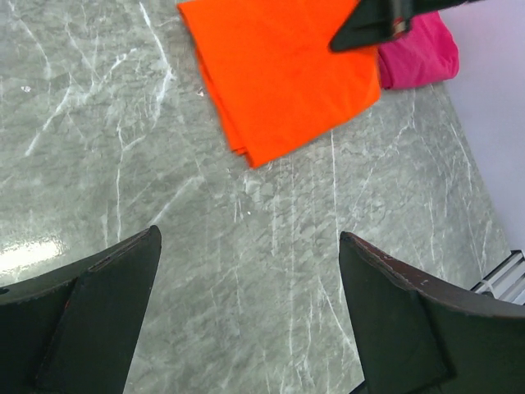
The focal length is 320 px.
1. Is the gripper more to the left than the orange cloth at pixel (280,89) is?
Yes.
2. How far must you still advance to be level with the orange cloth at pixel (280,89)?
To be level with the orange cloth at pixel (280,89), the gripper must still advance 29 cm.
